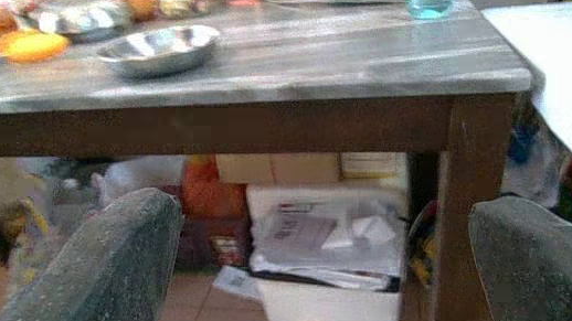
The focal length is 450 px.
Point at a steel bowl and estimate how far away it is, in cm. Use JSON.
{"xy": [168, 42], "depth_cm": 61.9}
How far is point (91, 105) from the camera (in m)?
0.52
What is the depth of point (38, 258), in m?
1.20
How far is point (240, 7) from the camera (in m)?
0.91
